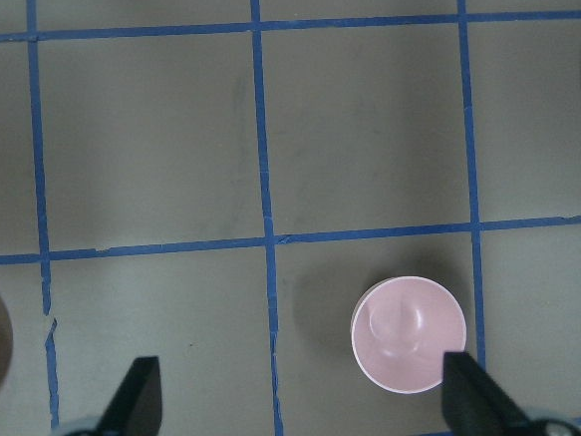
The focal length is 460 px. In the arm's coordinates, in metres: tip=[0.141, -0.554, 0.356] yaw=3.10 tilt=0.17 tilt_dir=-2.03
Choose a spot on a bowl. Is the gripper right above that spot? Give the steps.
Bowl: at (407, 321)
Where the gripper would land: (256, 268)
Error right in the image ≈ 0.169 m
Error up in the image ≈ -0.064 m
Image right, in the arm's axes = (cos(yaw), sin(yaw)) = (cos(3.10), sin(3.10)) = (-0.999, 0.042)
Image up, in the arm's axes = (-sin(yaw), cos(yaw)) = (-0.042, -0.999)
Move = error right × image right + error up × image up = 0.169 × (-0.999, 0.042) + (-0.064) × (-0.042, -0.999) = (-0.166, 0.071) m
New position = tip + move = (0.141, -0.554) + (-0.166, 0.071) = (-0.025, -0.483) m
Length of the move = √((-0.166)² + 0.071²) = 0.181 m
Lined up (within 0.02 m)? 0.181 ≥ 0.02, so no
